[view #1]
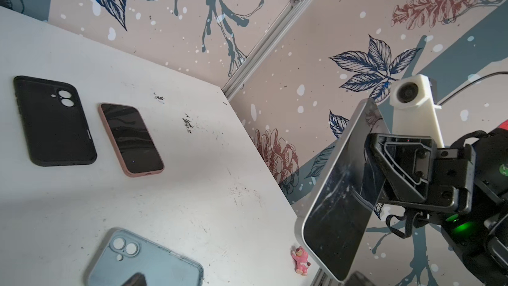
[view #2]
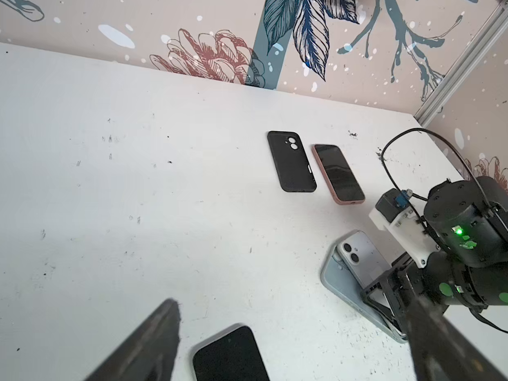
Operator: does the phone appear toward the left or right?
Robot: Right
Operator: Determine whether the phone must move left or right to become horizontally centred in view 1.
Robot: Right
